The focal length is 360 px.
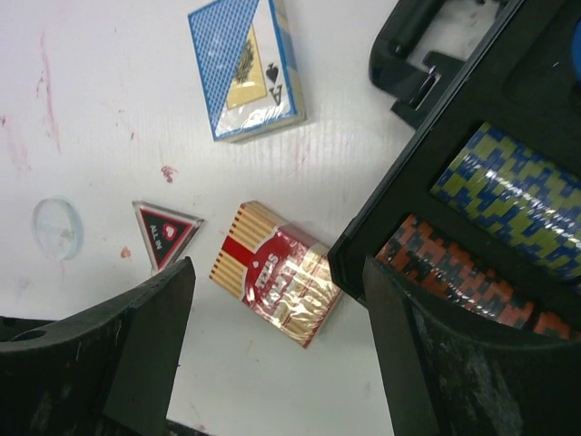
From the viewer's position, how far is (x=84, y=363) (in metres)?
0.072

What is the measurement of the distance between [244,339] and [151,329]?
7.68 inches

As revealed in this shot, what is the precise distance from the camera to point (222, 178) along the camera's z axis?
0.277m

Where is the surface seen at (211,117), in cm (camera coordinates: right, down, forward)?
(-5.7, -7.1, 24.8)

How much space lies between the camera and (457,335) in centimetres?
6.8

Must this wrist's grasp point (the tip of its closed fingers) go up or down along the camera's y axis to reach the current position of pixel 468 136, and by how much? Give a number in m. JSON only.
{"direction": "up", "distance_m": 0.058}

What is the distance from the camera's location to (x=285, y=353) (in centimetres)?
27.5

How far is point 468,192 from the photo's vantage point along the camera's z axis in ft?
0.500

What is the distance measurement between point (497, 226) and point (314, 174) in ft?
0.407

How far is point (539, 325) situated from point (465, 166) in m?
0.074

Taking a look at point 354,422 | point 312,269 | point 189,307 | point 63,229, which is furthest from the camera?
point 63,229

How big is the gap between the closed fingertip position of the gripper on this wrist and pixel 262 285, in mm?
106

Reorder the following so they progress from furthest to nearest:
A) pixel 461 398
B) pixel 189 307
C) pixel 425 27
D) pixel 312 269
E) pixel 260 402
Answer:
pixel 260 402 > pixel 312 269 > pixel 425 27 > pixel 189 307 > pixel 461 398

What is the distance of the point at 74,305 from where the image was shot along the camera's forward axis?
36.9cm

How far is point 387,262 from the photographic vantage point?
16.8cm

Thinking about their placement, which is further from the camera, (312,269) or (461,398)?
(312,269)

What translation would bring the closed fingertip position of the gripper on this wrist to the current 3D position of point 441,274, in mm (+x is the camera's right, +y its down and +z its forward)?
(73, 5, 11)

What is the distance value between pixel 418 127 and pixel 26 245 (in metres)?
0.419

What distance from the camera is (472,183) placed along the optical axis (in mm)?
150

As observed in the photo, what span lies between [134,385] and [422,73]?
0.585 ft

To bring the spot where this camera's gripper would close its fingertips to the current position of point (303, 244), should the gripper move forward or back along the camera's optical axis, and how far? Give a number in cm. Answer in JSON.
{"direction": "forward", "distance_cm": 8.6}

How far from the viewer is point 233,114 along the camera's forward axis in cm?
24.1

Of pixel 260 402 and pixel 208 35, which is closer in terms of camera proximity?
pixel 208 35

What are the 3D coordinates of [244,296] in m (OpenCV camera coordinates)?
(-0.035, 0.055, 0.257)

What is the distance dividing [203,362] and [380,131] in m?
0.240

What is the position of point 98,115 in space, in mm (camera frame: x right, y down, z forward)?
(-176, -94, 320)

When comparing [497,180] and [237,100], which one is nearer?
[497,180]
